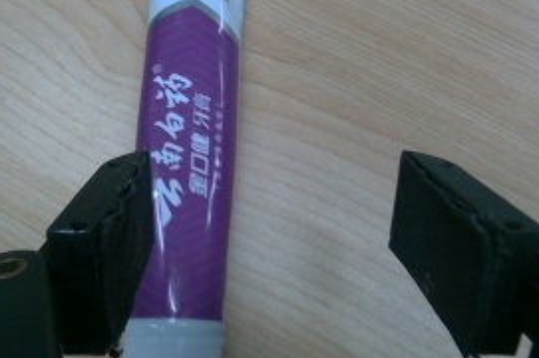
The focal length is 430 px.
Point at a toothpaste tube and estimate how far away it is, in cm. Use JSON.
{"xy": [189, 84], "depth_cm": 15.0}
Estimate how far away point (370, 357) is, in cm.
13.9
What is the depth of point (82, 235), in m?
0.066
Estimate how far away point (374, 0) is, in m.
0.188
